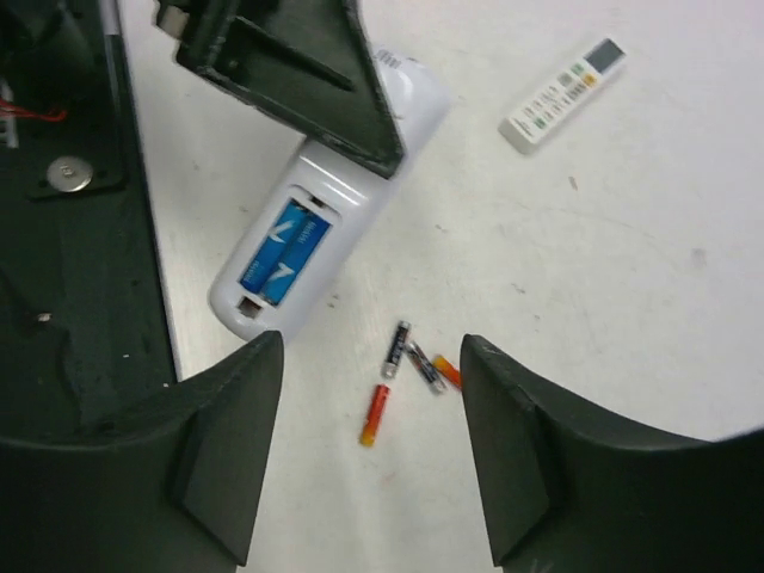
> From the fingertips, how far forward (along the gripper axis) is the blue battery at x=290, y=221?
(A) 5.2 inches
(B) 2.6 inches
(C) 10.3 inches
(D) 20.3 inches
B
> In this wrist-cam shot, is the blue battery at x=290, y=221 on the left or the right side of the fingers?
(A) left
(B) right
A
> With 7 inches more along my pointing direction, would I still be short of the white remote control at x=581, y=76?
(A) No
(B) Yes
B
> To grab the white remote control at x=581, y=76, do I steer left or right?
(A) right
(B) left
A
